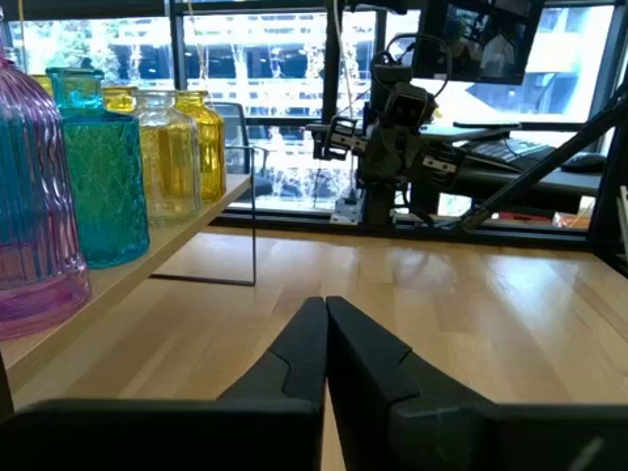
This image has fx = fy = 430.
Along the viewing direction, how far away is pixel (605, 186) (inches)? roughly 27.0in
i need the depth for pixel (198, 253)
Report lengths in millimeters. roughly 650mm
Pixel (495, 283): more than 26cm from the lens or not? yes
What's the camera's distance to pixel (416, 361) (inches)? roughly 2.8in
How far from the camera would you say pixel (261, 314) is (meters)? roughly 0.480m
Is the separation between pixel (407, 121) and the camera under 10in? no
